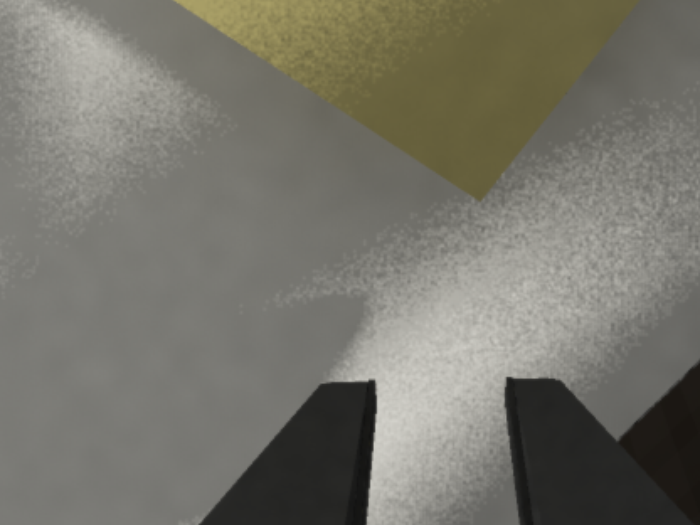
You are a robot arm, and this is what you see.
How should the TCP move vertically in its camera image, up or down, to point straight at the spot at pixel (44, 497)?
Answer:
Go down to aim at the spot at pixel (44, 497).
Lateral shift needed to align the end effector with the spot at pixel (44, 497) (mm)?
Answer:
94 mm left, approximately.
Does the TCP fall short of the spot at pixel (44, 497) after 90 mm along its heading? (yes/no)
Answer:
No.
